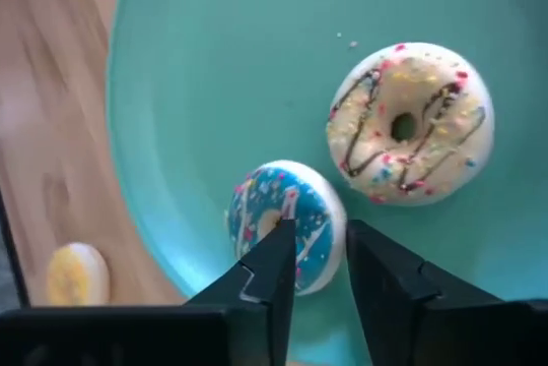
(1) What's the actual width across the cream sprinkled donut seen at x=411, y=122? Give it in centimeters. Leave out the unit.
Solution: 4.6
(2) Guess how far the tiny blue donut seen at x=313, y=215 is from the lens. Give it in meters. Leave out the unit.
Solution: 0.110
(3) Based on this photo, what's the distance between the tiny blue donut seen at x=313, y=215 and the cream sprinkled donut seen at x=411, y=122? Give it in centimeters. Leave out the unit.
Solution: 4.2
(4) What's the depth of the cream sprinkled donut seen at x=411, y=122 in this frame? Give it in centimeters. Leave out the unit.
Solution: 9.5
